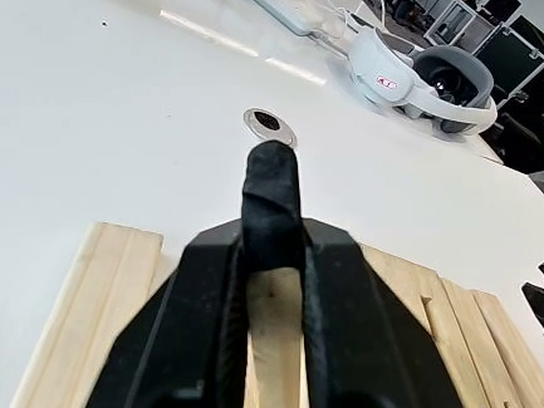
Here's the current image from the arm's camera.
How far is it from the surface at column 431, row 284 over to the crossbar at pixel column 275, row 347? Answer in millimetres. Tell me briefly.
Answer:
My estimate is 236 mm.
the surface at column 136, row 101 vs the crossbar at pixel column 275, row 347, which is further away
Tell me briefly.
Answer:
The surface at column 136, row 101 is farther.
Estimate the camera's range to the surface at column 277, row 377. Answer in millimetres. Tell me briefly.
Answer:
91 mm.
